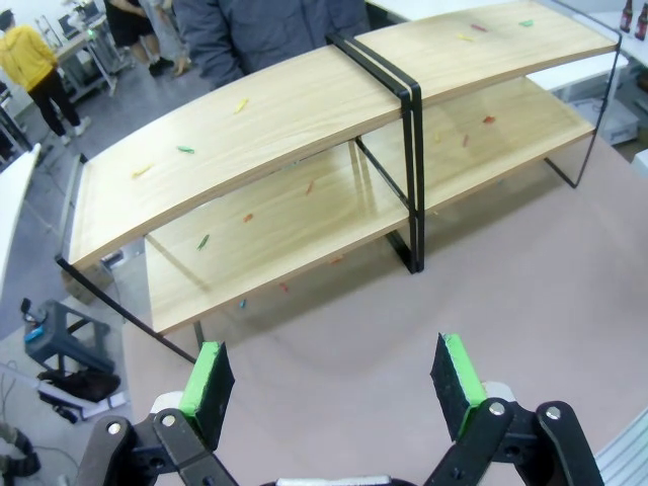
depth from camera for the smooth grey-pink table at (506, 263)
Relative to the camera, the smooth grey-pink table at (506, 263) sits at a depth of 23.4 in.
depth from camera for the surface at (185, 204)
Relative to the camera, the surface at (185, 204) sits at a depth of 13.6 in.
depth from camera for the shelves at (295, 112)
Relative to the camera, the shelves at (295, 112) sits at a depth of 15.1 in.
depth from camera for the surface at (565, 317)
Relative to the camera, the surface at (565, 317) sits at a depth of 20.3 in.
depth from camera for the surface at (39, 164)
Relative to the camera, the surface at (39, 164) sits at a depth of 120.6 in.
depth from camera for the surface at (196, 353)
Relative to the camera, the surface at (196, 353) sits at a depth of 24.5 in.
